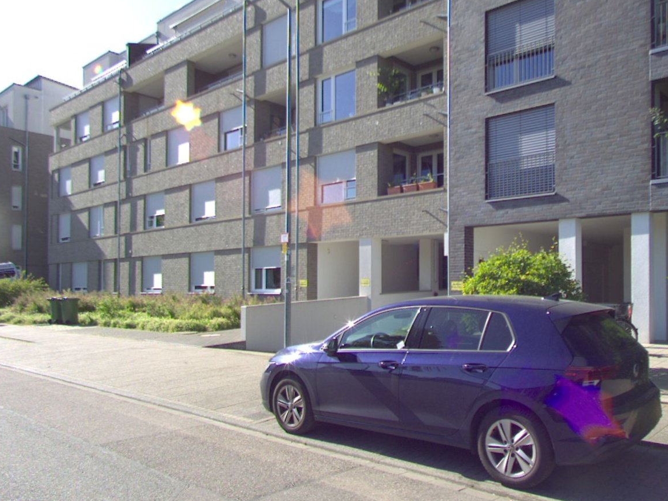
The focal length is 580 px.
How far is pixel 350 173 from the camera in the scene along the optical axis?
2017 cm

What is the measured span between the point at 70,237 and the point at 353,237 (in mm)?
23898

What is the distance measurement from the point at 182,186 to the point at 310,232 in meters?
9.09

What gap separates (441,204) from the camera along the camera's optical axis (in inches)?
675

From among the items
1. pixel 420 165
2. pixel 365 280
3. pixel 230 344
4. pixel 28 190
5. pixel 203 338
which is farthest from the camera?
pixel 28 190

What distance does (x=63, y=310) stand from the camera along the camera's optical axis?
76.5 ft

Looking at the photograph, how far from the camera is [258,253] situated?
77.6ft

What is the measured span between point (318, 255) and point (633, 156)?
11780 mm

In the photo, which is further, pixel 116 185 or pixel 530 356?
pixel 116 185

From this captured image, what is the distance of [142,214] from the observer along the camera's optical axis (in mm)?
30348

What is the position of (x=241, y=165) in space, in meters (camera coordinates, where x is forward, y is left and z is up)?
(24.44, 3.78, 3.40)

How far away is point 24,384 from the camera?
10156mm

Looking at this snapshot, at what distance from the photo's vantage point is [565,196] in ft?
46.2

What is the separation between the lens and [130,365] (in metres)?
12.3

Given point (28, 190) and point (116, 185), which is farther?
point (28, 190)

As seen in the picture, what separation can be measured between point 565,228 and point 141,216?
21296 millimetres

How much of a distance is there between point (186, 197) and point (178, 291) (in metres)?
4.23

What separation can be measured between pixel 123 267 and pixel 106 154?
21.3 feet

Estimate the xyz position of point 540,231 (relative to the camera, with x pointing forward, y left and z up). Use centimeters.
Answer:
(1811, -661, 60)

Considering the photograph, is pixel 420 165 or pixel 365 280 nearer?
pixel 365 280

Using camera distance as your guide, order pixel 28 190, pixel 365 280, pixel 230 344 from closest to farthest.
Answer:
pixel 230 344, pixel 365 280, pixel 28 190

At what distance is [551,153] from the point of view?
1455 centimetres

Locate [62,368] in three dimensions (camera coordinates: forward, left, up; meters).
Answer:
(12.11, 5.49, -2.36)
